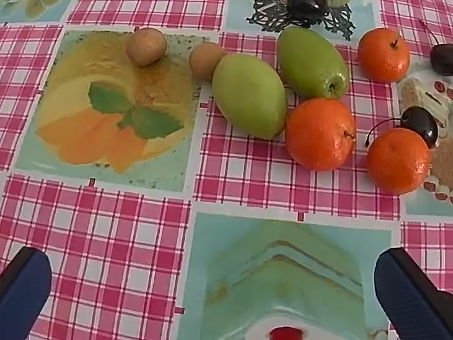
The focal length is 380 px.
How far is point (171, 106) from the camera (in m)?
0.241
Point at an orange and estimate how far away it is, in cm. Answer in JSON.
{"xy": [321, 125], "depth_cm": 19.3}
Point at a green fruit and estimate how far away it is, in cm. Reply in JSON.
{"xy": [249, 92], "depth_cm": 20.5}
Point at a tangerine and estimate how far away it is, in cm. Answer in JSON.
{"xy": [383, 52], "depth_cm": 22.0}
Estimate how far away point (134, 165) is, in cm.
22.5
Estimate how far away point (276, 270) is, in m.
0.194
